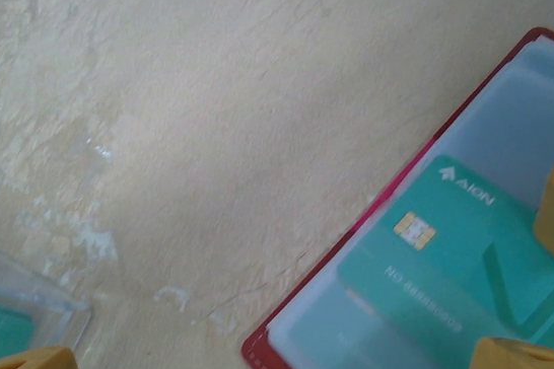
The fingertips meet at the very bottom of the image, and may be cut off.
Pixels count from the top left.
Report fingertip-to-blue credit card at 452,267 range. 64 millimetres.
